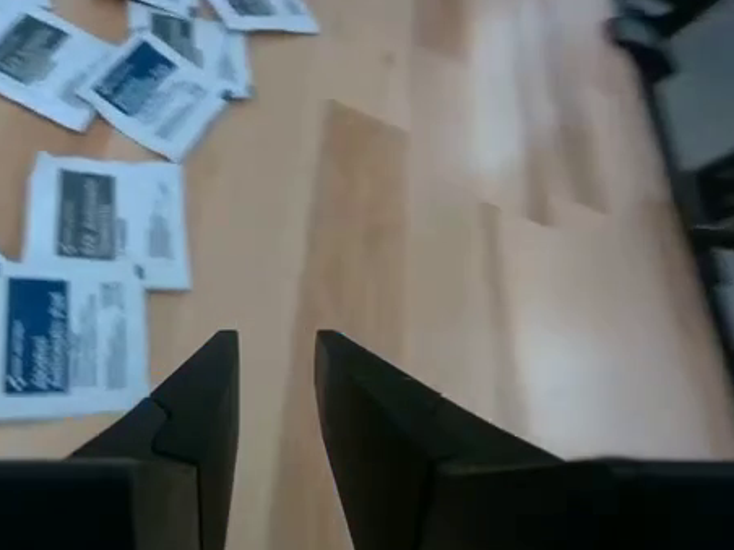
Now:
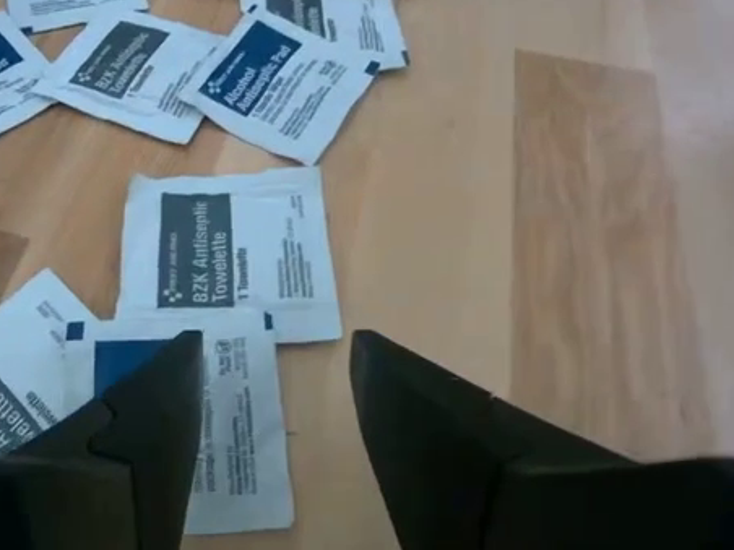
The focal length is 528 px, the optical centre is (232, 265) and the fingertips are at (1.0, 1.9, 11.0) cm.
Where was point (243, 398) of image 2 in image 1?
[120, 324]
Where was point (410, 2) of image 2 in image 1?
[257, 47]
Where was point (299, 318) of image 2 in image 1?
[161, 272]
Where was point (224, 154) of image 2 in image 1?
[111, 145]
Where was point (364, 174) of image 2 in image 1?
[213, 175]
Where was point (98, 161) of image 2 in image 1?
[5, 135]
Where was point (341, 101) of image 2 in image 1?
[201, 117]
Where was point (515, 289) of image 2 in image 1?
[303, 267]
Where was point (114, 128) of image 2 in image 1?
[19, 109]
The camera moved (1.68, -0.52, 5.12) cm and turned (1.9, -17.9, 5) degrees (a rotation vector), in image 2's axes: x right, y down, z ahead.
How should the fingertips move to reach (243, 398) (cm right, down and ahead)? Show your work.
Match in image 1: (120, 324)
Lens distortion: small
With the camera's turn undone = (120, 324) rotated by (-1.9, 17.9, -5) degrees = (293, 343)
Disparity in y = 343 - 398 = -55 px
Pixels from centre = 343 - 265 = 78 px
Depth = (focal length × move down - pixels from centre × move ahead) / disparity = (528 × (-0.52) - 78 × 5.12) / (-55) = (-274.56 - 399.36) / (-55) = -673.92 / (-55) = 12.3 cm
Right of the camera = (x - centre x) × depth / focal length = (243 - 232) × 12.3 / 528 = 0.3 cm
Down from the camera = (y - centre y) × depth / focal length = (398 - 265) × 12.3 / 528 = 3.1 cm
Offset = (right, down, depth) - fingertips = (0.3, 3.1, 12.3) - (1.0, 1.9, 11.0) = (-0.7, 1.2, 1.3) cm
Would the fingertips close on that exact spot? maybe
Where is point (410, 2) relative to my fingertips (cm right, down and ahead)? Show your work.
Match in image 1: (257, 47)
Lens distortion: small
With the camera's turn undone = (257, 47) rotated by (-1.9, 17.9, -5) degrees = (409, 46)
Disparity in y = 46 - 2 = 44 px
Pixels from centre = 46 - 265 = -219 px
Depth = (focal length × move down - pixels from centre × move ahead) / disparity = (528 × (-0.52) - (-219) × 5.12) / 44 = (-274.56 - (-1121.28)) / 44 = 846.72 / 44 = 19.2 cm
Right of the camera = (x - centre x) × depth / focal length = (410 - 232) × 19.2 / 528 = 6.5 cm
Down from the camera = (y - centre y) × depth / focal length = (2 - 265) × 19.2 / 528 = -9.6 cm
Offset = (right, down, depth) - fingertips = (6.5, -9.6, 19.2) - (1.0, 1.9, 11.0) = (5.5, -11.5, 8.2) cm
Would the fingertips close on that exact spot? no
